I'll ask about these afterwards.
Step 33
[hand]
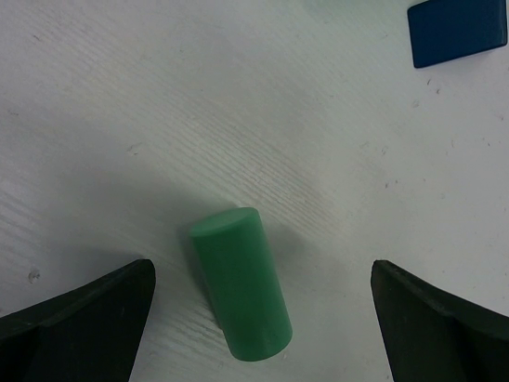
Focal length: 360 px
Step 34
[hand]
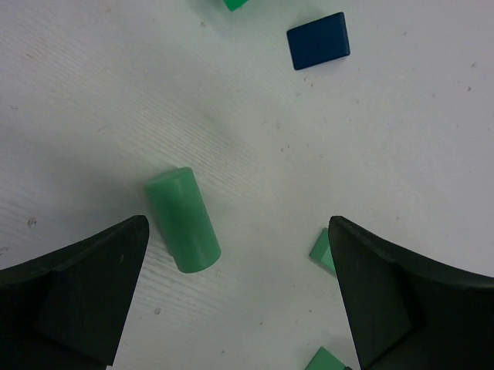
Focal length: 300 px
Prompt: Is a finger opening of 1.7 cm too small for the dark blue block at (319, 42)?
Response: yes

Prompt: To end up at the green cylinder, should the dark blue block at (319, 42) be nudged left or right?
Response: left

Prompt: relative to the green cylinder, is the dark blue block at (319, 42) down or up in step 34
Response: up

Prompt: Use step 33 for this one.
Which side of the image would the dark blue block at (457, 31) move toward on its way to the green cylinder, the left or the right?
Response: left

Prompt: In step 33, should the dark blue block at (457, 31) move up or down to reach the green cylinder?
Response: down

